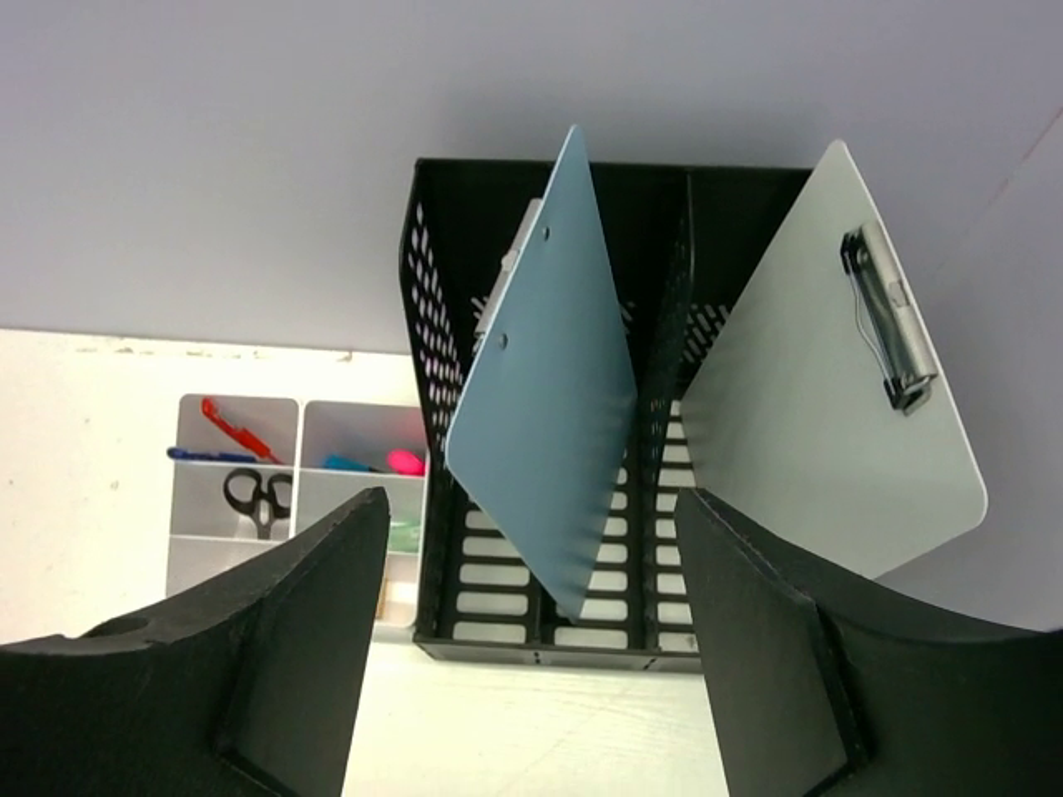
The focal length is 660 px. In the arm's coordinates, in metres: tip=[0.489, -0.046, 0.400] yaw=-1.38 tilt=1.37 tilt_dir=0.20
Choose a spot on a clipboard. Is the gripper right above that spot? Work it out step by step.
Clipboard: at (824, 427)
Going straight down, the gripper lands at: (545, 700)
Gap right in the image ~ 0.161 m
Gap up in the image ~ 0.119 m
Image right, in the arm's axes = (cos(yaw), sin(yaw)) = (cos(-1.38), sin(-1.38)) = (0.190, -0.982)
Image up, in the arm's axes = (-sin(yaw), cos(yaw)) = (0.982, 0.190)
Move = gap right * image right + gap up * image up = 0.161 * (0.190, -0.982) + 0.119 * (0.982, 0.190) = (0.147, -0.135) m
Target = tip + move = (0.489, -0.046) + (0.147, -0.135) = (0.636, -0.181) m
Length of the move = sqrt(0.147**2 + (-0.135)**2) = 0.200 m
Lined up (within 0.02 m)? 0.200 >= 0.02, so no
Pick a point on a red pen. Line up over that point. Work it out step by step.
Red pen: at (208, 405)
Going straight down, the gripper lands at: (545, 700)
Gap right in the image ~ -0.249 m
Gap up in the image ~ 0.191 m
Image right, in the arm's axes = (cos(yaw), sin(yaw)) = (cos(-1.38), sin(-1.38)) = (0.190, -0.982)
Image up, in the arm's axes = (-sin(yaw), cos(yaw)) = (0.982, 0.190)
Move = gap right * image right + gap up * image up = -0.249 * (0.190, -0.982) + 0.191 * (0.982, 0.190) = (0.140, 0.281) m
Target = tip + move = (0.489, -0.046) + (0.140, 0.281) = (0.629, 0.235) m
Length of the move = sqrt(0.140**2 + 0.281**2) = 0.314 m
Already lined up (within 0.02 m)? 0.314 >= 0.02, so no
